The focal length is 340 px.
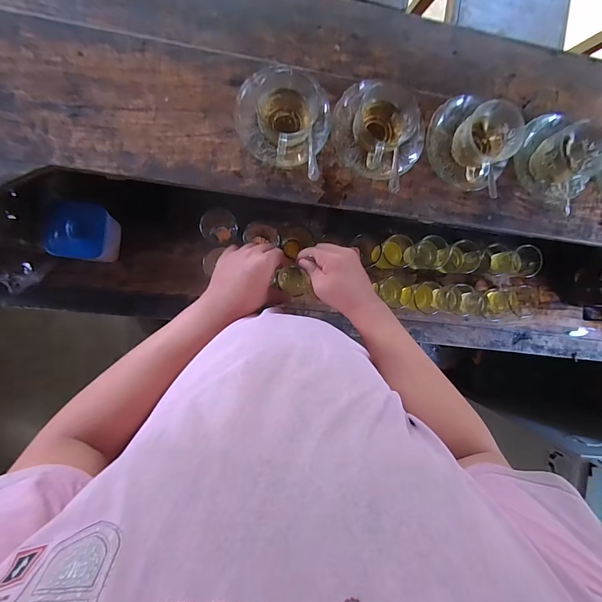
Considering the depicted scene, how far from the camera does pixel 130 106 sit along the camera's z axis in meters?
0.49

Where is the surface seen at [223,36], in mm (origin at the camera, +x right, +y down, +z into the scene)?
(-143, -491, 640)

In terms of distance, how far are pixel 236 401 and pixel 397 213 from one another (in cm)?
39.2

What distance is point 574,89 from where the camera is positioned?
714 mm

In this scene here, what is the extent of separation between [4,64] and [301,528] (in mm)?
662

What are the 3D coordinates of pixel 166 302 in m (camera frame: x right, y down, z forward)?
(-0.244, 0.003, 0.625)

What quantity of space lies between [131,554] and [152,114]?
0.52 m

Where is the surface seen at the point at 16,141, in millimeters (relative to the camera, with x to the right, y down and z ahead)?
(-390, -219, 473)

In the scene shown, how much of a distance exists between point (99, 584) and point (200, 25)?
801 millimetres

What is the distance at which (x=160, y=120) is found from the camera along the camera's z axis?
49.7 cm

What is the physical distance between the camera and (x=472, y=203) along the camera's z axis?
0.55 m

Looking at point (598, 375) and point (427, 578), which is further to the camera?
point (598, 375)

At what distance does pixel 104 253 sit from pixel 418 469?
53.7cm

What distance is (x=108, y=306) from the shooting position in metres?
0.62

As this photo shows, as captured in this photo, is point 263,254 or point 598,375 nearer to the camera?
point 263,254

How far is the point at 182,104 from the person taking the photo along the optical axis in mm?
500

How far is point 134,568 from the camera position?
18.0 cm

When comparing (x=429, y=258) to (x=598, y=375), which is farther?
(x=598, y=375)

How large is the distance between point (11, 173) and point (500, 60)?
0.88 metres

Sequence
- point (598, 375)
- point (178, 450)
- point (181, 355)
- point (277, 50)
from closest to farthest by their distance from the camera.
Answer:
point (178, 450) < point (181, 355) < point (277, 50) < point (598, 375)

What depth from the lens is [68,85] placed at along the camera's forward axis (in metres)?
0.48

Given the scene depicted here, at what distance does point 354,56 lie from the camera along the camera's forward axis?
662mm

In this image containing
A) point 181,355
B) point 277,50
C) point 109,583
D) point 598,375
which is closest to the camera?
point 109,583
